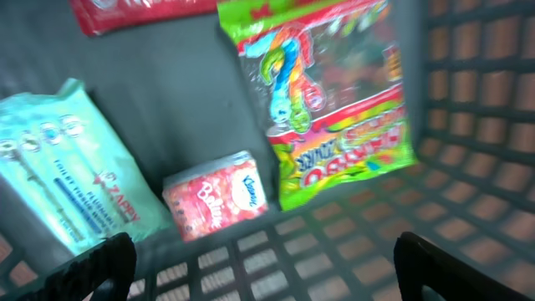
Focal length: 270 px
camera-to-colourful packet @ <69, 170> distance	6.9 in.
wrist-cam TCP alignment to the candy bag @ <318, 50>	1.4 in right, 2.0 in up.
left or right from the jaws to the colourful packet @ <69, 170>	Left.
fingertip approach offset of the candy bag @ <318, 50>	5.3 in.
